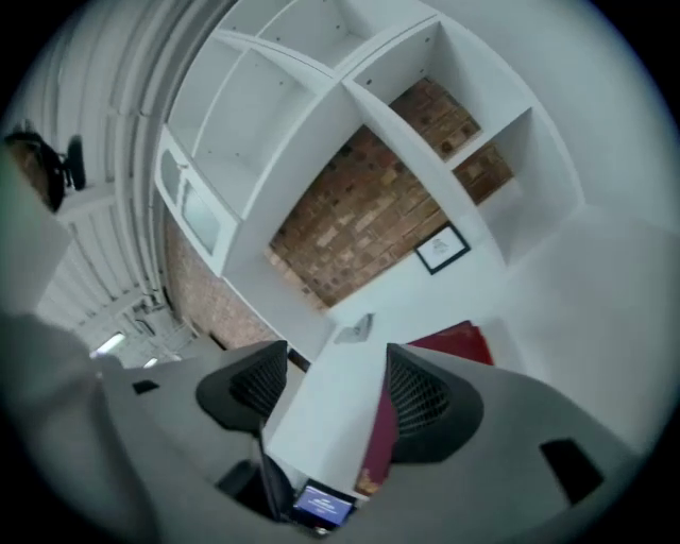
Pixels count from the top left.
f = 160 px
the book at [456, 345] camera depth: 6.7 inches.
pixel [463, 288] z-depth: 13.0 inches.
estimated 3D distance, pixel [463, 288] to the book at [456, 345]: 8.8 inches.
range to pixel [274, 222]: 23.0 inches.
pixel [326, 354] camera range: 23.5 inches.
